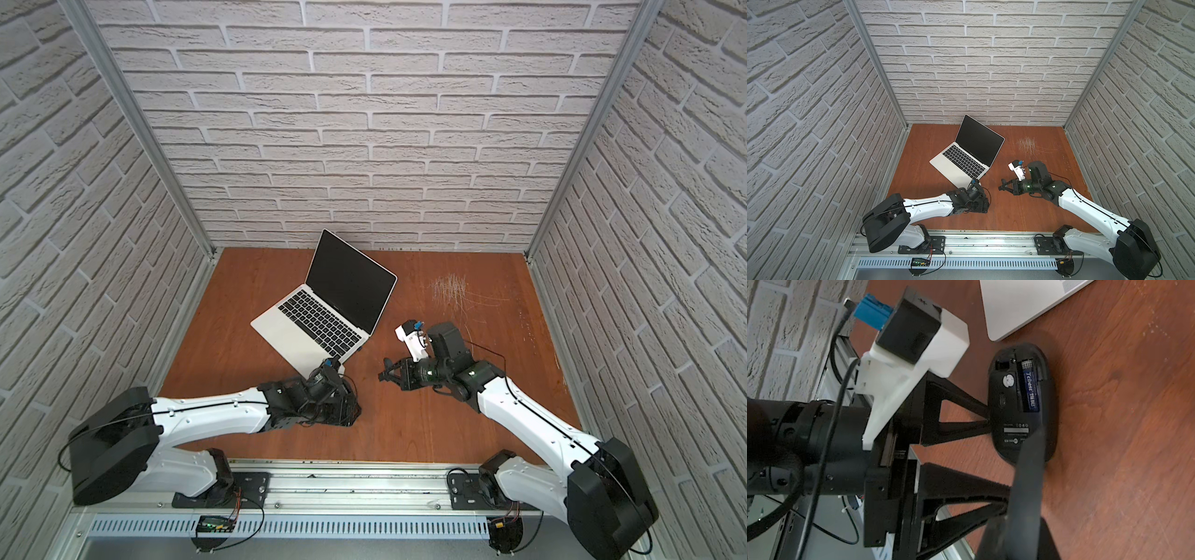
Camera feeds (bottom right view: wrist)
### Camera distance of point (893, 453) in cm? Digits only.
21.1

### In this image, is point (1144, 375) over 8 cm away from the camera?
Yes

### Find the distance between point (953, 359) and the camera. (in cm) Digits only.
18.3

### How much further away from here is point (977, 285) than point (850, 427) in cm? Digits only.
13.7

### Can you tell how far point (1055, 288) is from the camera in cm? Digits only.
24.9

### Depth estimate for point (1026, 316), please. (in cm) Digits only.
27.5

